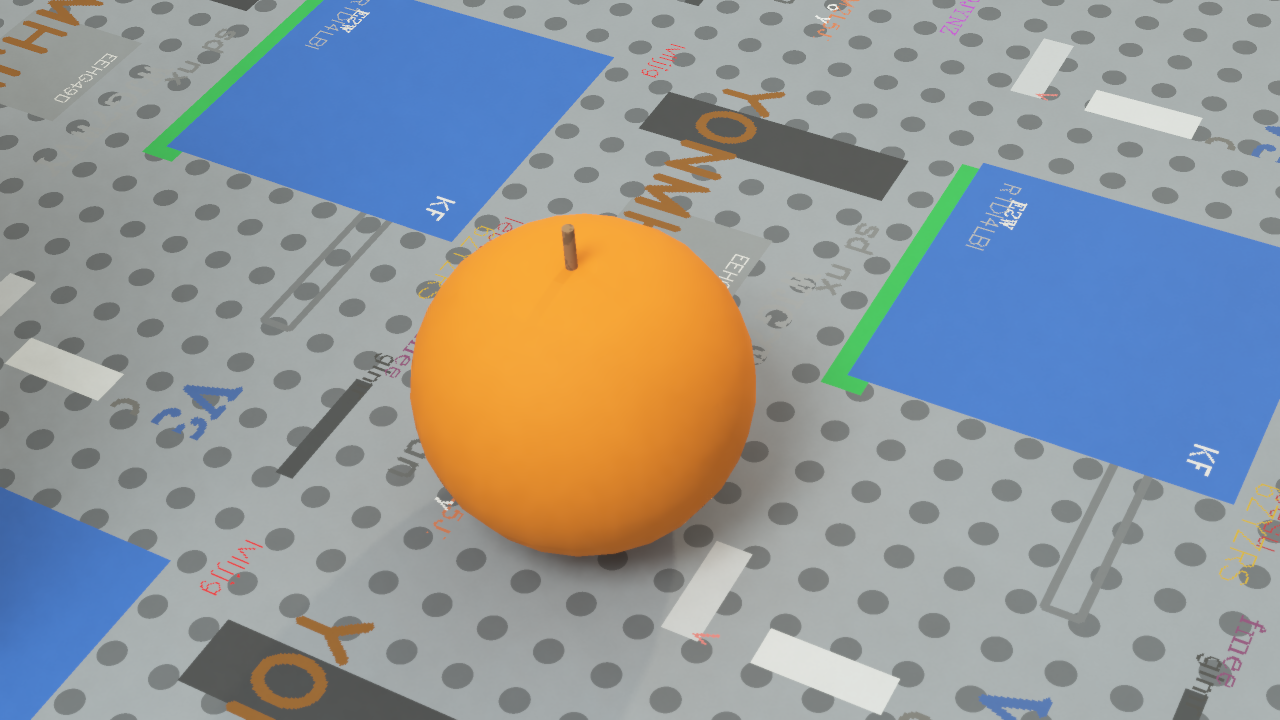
> Depth-wise, which is further back, the surface at (523, 363) or the surface at (277, 374)?
A) the surface at (523, 363) B) the surface at (277, 374)
B
> Depth-wise, which is further back, the surface at (721, 194) or the surface at (1277, 530)?
A) the surface at (721, 194) B) the surface at (1277, 530)
A
> Depth-wise, which is further back, the surface at (590, 113) or the surface at (955, 692)?
A) the surface at (590, 113) B) the surface at (955, 692)
A
> How far from the surface at (277, 374) is the surface at (523, 363)?
A) 2.5 in B) 1.5 in C) 7.2 in D) 4.3 in
D
> Compute the norm of the vector from the surface at (590, 113) to the surface at (1277, 530).
A) 8.4 in B) 5.5 in C) 19.5 in D) 12.8 in
A
> What's the z-distance of the surface at (734, 436) from the camera?
A) 31.5 in B) 122.6 in C) 16.0 in D) 62.1 in
C
